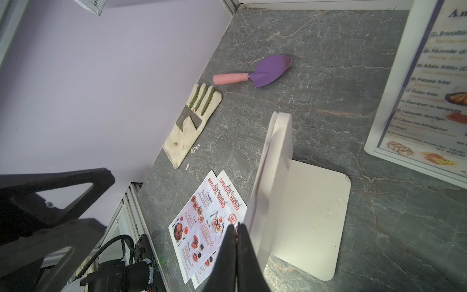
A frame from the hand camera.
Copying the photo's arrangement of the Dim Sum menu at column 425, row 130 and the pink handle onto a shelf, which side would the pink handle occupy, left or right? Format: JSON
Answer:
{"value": "left"}
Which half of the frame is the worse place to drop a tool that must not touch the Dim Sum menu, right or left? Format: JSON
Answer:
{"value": "right"}
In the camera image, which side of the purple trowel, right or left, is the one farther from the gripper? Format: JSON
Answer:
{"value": "right"}
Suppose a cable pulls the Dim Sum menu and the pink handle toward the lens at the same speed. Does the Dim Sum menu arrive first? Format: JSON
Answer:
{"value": "yes"}
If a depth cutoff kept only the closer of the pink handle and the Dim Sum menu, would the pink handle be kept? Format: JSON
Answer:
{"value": "no"}
